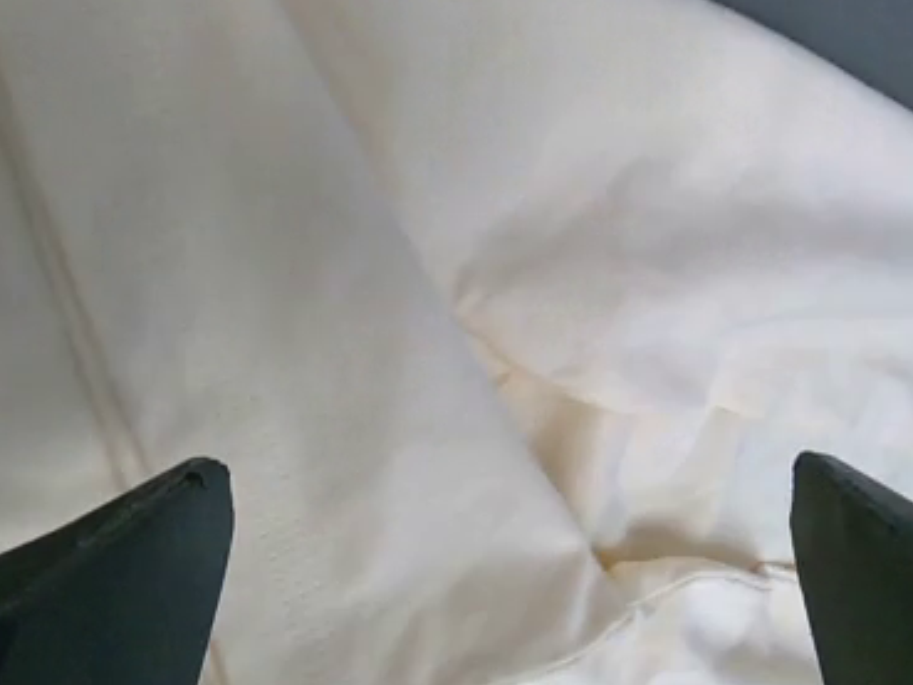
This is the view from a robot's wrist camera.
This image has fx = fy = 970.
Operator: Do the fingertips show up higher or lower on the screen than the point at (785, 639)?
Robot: higher
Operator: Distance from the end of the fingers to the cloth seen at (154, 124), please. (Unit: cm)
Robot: 7.5 centimeters
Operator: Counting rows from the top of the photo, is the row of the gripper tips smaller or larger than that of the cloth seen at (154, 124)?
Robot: larger
